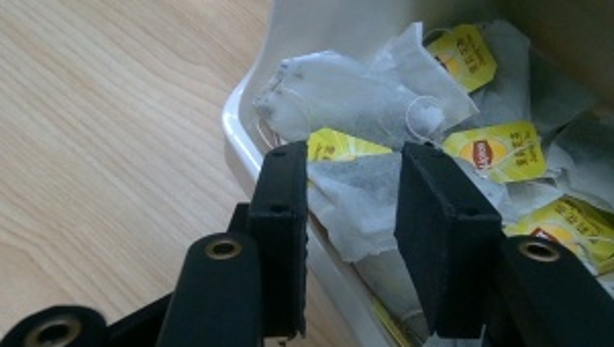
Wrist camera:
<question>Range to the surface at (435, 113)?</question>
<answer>It's about 0.151 m away.</answer>
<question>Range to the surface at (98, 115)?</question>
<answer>It's about 0.212 m away.</answer>
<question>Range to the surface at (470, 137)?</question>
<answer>It's about 0.164 m away.</answer>
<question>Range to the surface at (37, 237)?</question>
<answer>It's about 0.174 m away.</answer>
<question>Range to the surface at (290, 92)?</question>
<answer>It's about 0.146 m away.</answer>
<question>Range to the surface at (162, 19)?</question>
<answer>It's about 0.258 m away.</answer>
